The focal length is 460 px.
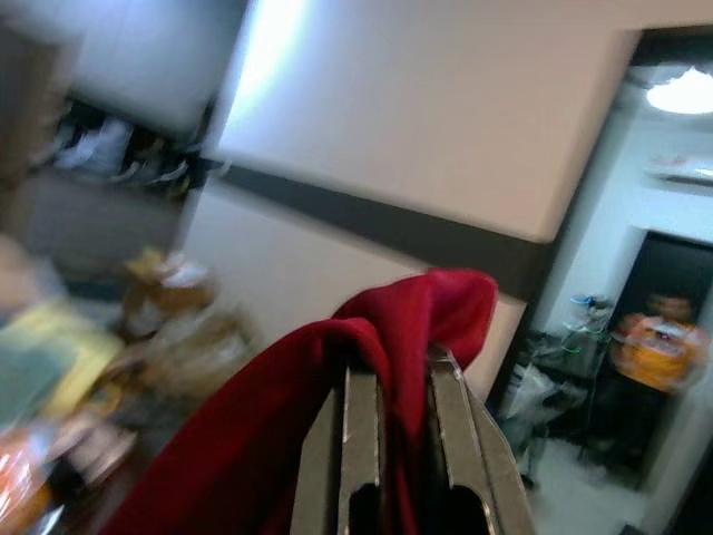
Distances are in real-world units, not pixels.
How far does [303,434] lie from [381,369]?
25mm

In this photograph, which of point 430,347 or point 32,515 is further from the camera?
point 32,515

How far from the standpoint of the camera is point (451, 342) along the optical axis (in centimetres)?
10.2

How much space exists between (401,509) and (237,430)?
4.0cm

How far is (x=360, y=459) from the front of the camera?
6.4 cm

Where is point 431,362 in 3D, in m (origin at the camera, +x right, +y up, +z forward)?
(0.013, -0.018, 0.083)

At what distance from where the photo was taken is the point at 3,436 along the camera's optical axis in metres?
0.577

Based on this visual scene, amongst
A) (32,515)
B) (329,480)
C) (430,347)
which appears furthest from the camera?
(32,515)

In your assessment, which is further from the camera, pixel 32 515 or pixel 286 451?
pixel 32 515

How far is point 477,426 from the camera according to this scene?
0.236ft

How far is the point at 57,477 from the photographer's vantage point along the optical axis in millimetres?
529

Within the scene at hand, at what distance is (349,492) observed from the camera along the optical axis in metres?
0.061

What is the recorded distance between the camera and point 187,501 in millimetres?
96

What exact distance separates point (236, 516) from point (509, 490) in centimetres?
5.9

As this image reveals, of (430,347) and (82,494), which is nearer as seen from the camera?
(430,347)

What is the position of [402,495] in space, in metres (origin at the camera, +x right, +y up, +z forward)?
(0.006, -0.036, 0.070)

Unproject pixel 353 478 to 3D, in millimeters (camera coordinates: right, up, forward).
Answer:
(-1, -29, 62)

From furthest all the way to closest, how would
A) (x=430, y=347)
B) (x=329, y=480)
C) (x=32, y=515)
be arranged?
(x=32, y=515) → (x=430, y=347) → (x=329, y=480)

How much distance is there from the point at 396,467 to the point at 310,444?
0.014 metres

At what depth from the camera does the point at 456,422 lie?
0.232ft

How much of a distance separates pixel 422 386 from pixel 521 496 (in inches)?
0.89

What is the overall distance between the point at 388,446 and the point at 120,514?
0.089 m

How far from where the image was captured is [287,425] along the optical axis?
91mm
